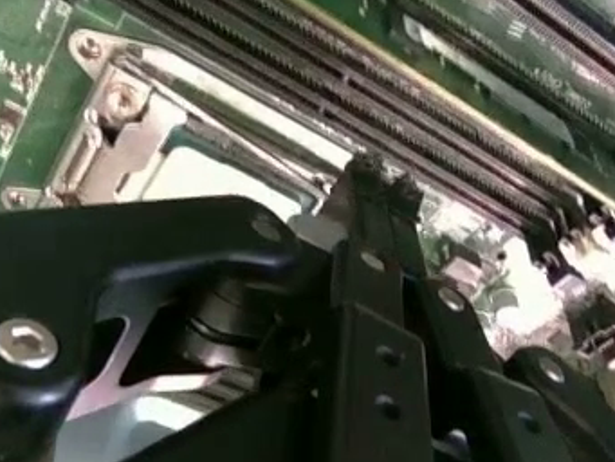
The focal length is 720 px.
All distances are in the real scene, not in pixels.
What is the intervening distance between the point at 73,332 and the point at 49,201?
0.421ft

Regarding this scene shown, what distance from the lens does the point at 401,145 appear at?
0.180m

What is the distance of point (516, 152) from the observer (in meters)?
0.181

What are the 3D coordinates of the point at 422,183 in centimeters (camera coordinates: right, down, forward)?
(3.1, -1.3, 19.2)

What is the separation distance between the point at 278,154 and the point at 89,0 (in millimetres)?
57

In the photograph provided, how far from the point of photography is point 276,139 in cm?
18.3

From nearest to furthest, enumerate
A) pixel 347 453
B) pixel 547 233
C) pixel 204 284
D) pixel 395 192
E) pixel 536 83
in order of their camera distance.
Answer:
1. pixel 347 453
2. pixel 204 284
3. pixel 395 192
4. pixel 536 83
5. pixel 547 233

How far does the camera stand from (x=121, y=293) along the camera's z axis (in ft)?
0.297

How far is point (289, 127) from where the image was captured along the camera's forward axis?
0.181 m

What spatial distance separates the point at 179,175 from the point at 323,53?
49 mm

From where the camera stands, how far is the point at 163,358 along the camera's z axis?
10.7 centimetres

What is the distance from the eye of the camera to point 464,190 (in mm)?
188

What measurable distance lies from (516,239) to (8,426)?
163 millimetres

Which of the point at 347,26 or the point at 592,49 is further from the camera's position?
the point at 592,49

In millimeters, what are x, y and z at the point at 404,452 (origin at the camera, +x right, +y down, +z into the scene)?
(10, 23, 75)

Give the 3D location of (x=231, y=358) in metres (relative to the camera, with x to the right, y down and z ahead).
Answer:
(-0.012, 0.020, 0.110)

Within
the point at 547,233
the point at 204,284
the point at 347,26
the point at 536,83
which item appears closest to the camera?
the point at 204,284

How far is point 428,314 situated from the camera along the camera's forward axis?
0.374 feet

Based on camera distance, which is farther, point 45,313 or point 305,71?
point 305,71

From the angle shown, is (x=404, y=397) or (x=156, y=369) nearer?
(x=404, y=397)

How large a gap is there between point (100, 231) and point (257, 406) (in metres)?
0.031

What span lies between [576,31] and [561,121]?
22 mm

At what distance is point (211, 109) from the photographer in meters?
0.177
